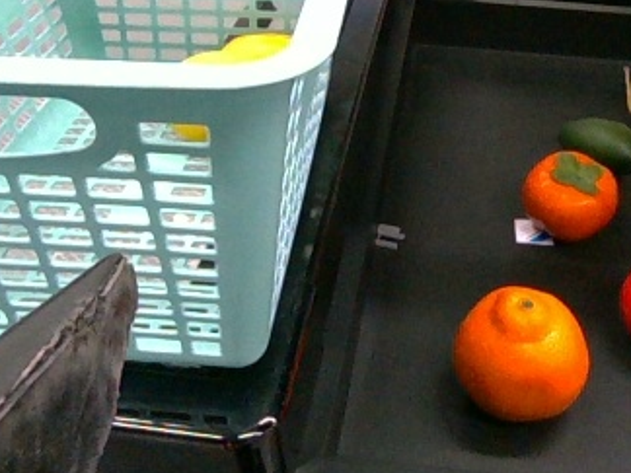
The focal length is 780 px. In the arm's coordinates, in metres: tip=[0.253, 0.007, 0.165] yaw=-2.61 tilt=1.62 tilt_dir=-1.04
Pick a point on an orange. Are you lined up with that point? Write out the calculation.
Orange: at (522, 355)
Where the gripper would land if lowered straight down: below the image
Error right in the image ≈ 0.100 m
Error up in the image ≈ 0.308 m
Image right, in the arm's axes = (cos(yaw), sin(yaw)) = (cos(-2.61), sin(-2.61)) = (-0.862, -0.507)
Image up, in the arm's axes = (-sin(yaw), cos(yaw)) = (0.507, -0.862)
Move = error right · image right + error up · image up = 0.100 · (-0.862, -0.507) + 0.308 · (0.507, -0.862) = (0.070, -0.316) m
Target = tip + move = (0.253, 0.007) + (0.070, -0.316) = (0.323, -0.309) m
Distance to move = √(0.070² + (-0.316)²) = 0.324 m
Lined up (within 0.02 m)? 0.324 ≥ 0.02, so no
